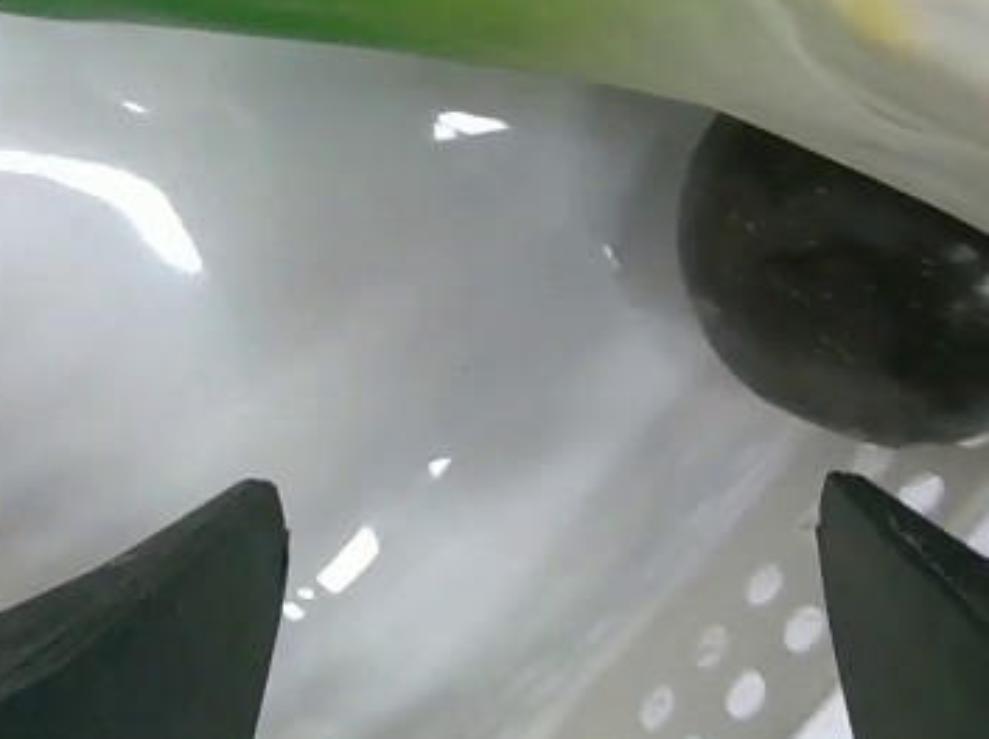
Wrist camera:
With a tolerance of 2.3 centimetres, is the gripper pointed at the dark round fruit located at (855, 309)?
nope
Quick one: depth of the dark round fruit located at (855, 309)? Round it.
15 centimetres
